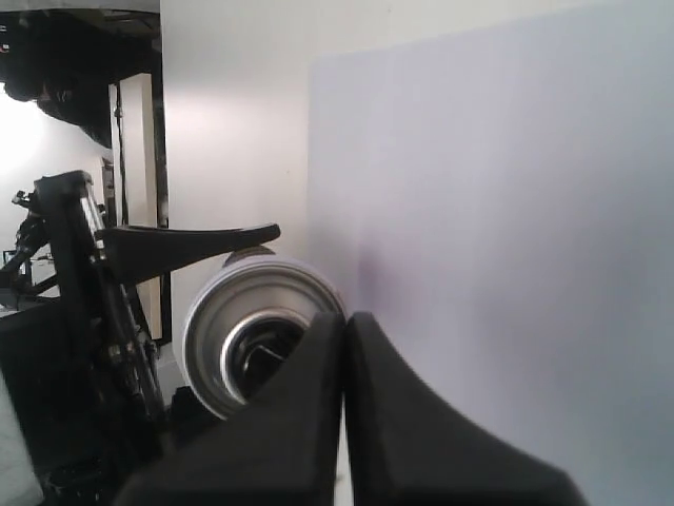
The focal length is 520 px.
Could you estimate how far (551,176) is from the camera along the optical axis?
0.527 feet

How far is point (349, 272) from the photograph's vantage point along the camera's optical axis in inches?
11.19

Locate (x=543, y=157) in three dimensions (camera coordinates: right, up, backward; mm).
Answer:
(65, 23, -162)

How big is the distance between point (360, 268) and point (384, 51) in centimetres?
10.8

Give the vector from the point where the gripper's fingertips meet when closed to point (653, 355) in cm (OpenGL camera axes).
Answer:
(8.2, 0.1, -1.7)

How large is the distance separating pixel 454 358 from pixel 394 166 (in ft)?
0.288

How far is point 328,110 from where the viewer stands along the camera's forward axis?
0.950 feet

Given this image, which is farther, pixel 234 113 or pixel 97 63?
pixel 97 63

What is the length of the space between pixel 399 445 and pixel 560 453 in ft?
0.427

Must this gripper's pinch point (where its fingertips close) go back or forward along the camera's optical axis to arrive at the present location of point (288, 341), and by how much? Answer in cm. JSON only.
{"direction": "forward", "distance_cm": 5.4}

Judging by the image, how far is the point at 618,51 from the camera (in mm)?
138

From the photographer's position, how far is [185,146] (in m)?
0.636

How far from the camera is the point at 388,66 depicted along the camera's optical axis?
0.767ft

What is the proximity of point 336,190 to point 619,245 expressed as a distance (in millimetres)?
168

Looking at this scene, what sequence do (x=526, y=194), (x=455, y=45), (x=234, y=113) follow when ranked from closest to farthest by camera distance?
(x=526, y=194)
(x=455, y=45)
(x=234, y=113)

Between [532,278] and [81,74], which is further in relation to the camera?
[81,74]

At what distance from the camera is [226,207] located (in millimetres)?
494

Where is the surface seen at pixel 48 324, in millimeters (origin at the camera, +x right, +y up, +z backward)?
(-114, -37, -209)

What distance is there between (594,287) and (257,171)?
0.295m

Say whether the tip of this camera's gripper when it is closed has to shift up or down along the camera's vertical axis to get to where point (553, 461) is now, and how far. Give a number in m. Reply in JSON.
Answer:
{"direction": "down", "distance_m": 0.041}

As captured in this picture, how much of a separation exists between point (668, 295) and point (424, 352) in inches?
4.42

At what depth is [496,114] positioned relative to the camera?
178 millimetres

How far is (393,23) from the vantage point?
0.746 ft

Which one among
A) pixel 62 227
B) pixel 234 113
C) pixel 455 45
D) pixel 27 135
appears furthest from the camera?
pixel 27 135

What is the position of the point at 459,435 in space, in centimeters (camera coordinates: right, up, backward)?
(1.6, -2.6, -6.7)

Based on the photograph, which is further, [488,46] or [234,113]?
[234,113]

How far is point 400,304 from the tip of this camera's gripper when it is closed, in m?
0.125
